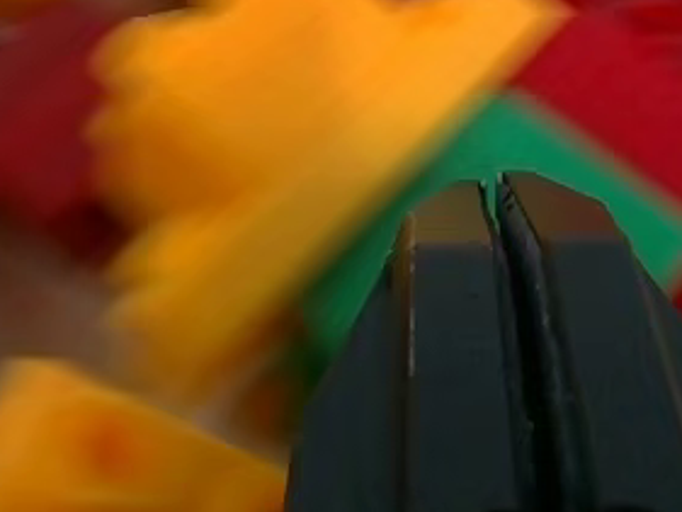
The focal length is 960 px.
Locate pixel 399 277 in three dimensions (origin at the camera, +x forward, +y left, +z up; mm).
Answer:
(73, -5, -2)

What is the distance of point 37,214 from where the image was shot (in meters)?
0.120

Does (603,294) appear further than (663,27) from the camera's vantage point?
No

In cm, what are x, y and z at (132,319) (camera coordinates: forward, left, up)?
(10.5, 2.2, -0.6)

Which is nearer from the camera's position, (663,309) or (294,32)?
(663,309)

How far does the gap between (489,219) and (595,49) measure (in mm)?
51

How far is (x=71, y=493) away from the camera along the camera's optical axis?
0.093m

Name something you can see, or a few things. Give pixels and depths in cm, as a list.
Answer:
- green block (510,141): 11.2 cm
- yellow brick (287,95): 10.9 cm

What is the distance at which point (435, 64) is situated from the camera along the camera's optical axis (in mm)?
113

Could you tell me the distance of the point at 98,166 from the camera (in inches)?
4.88

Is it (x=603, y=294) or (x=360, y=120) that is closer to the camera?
(x=603, y=294)

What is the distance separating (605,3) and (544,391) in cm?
8.9

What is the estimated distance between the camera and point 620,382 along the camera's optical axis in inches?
2.47

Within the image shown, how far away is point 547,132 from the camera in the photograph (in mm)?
114

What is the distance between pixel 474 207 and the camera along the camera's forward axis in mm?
81

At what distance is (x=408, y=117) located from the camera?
0.110 meters

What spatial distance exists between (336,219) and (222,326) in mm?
16
